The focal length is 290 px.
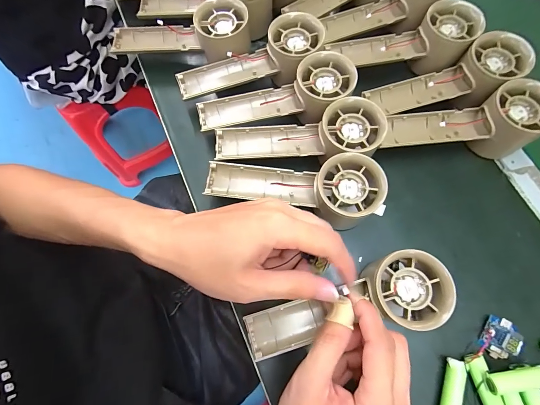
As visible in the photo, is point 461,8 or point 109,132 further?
point 109,132

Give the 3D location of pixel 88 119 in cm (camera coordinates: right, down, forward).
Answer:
(-52.1, -23.9, 82.3)

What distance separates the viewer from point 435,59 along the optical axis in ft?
1.02

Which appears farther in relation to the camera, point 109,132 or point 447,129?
point 109,132

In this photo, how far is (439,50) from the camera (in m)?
0.30

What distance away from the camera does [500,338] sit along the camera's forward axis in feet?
0.79

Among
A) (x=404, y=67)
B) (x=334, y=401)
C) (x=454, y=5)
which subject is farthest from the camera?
(x=404, y=67)

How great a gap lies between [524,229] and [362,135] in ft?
0.62

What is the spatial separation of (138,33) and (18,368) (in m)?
0.34

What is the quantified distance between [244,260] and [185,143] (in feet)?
0.63

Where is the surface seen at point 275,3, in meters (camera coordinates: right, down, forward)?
(0.006, -0.239, 0.345)

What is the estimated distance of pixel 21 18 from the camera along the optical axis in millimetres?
507

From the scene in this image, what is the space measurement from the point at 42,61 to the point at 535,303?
0.84m

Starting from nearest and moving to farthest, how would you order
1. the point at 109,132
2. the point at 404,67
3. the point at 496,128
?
the point at 496,128 < the point at 404,67 < the point at 109,132

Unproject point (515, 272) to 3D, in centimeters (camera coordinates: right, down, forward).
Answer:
(23.3, 6.6, 27.2)

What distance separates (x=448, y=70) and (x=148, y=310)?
451 millimetres

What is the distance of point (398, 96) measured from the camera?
1.004 feet

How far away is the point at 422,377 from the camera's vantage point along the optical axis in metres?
0.25

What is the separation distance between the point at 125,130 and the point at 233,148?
1256mm

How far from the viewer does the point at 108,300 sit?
335 millimetres

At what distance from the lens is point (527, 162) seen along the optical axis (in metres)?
0.30

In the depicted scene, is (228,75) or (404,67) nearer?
(228,75)

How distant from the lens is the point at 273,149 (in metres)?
0.29
